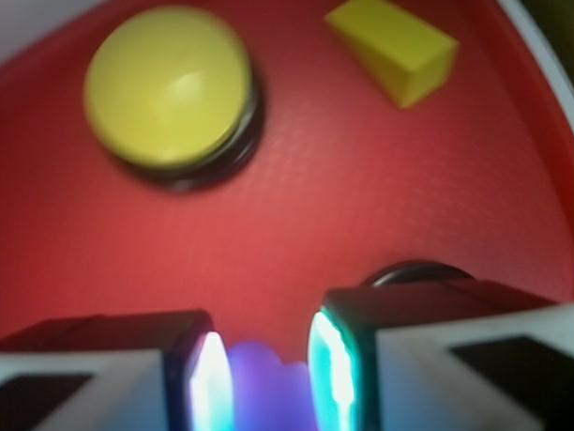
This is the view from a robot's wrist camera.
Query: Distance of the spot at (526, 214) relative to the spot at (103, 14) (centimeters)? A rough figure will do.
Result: Approximately 28 cm.
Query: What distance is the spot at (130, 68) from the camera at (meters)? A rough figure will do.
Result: Approximately 0.14 m.
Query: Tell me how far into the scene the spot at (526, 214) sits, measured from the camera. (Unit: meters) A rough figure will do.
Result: Approximately 0.18 m.
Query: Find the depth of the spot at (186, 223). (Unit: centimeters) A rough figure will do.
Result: Approximately 17 cm.
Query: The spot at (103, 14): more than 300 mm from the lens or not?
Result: No.
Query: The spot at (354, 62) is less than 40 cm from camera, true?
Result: Yes.
